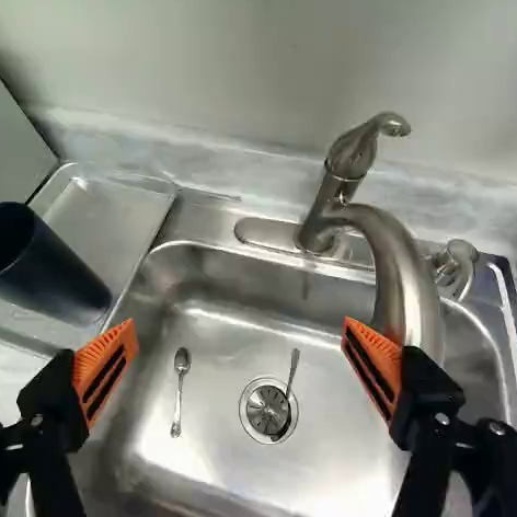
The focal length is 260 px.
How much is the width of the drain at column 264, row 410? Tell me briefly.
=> 11.2 centimeters wide.
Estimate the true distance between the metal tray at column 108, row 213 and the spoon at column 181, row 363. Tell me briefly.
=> Estimated: 32.1 centimeters.
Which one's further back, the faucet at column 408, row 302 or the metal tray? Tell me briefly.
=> The metal tray is farther.
